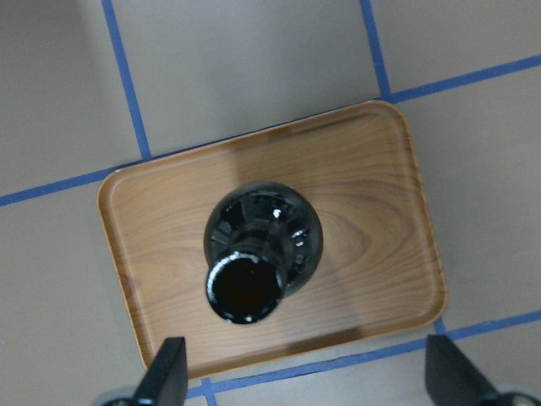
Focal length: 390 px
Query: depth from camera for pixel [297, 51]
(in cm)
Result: 37.9 cm, roughly.
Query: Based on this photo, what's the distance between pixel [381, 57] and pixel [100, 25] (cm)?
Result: Around 27.9 cm.
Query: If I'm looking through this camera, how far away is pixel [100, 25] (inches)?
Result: Pixel [100, 25] sits about 15.2 in away.
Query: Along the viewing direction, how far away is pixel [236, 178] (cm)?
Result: Roughly 38.8 cm from the viewpoint.
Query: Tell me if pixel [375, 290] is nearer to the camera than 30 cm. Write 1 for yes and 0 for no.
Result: 0
